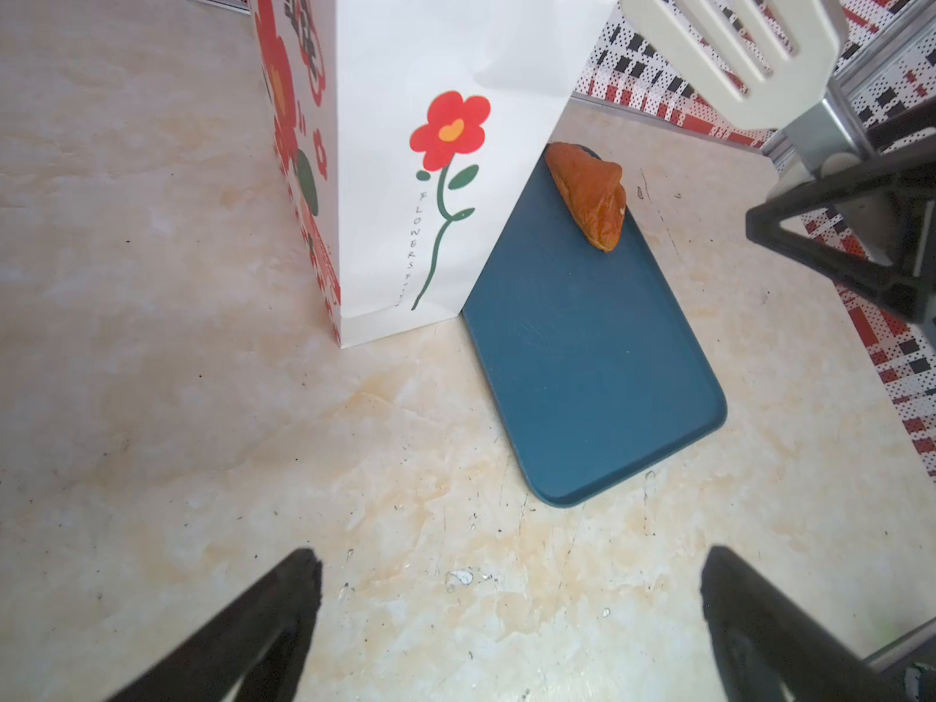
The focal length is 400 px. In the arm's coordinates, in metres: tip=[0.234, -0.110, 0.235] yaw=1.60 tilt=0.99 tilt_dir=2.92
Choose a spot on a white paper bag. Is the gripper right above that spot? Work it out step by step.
White paper bag: at (418, 93)
Where the gripper would land: (395, 571)
Offset right in the image ~ -0.036 m, after correcting for the viewing angle (in raw pixels, the point is right of the landing spot)
Offset up in the image ~ 0.158 m
Image right, in the arm's axes = (cos(yaw), sin(yaw)) = (cos(1.60), sin(1.60)) = (-0.029, 1.000)
Image up, in the arm's axes = (-sin(yaw), cos(yaw)) = (-1.000, -0.029)
Move = offset right * image right + offset up * image up = -0.036 * (-0.029, 1.000) + 0.158 * (-1.000, -0.029) = (-0.157, -0.041) m
Target = tip + move = (0.234, -0.110) + (-0.157, -0.041) = (0.077, -0.151) m
Distance to move = sqrt((-0.157)**2 + (-0.041)**2) = 0.162 m
Lined up (within 0.02 m)? 0.162 >= 0.02, so no
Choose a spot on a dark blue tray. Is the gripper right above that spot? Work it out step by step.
Dark blue tray: at (605, 388)
Where the gripper would land: (395, 571)
Offset right in the image ~ 0.191 m
Offset up in the image ~ 0.153 m
Image right, in the arm's axes = (cos(yaw), sin(yaw)) = (cos(1.60), sin(1.60)) = (-0.029, 1.000)
Image up, in the arm's axes = (-sin(yaw), cos(yaw)) = (-1.000, -0.029)
Move = offset right * image right + offset up * image up = 0.191 * (-0.029, 1.000) + 0.153 * (-1.000, -0.029) = (-0.159, 0.187) m
Target = tip + move = (0.234, -0.110) + (-0.159, 0.187) = (0.075, 0.077) m
Distance to move = sqrt((-0.159)**2 + 0.187**2) = 0.245 m
Lined up (within 0.02 m)? 0.245 >= 0.02, so no
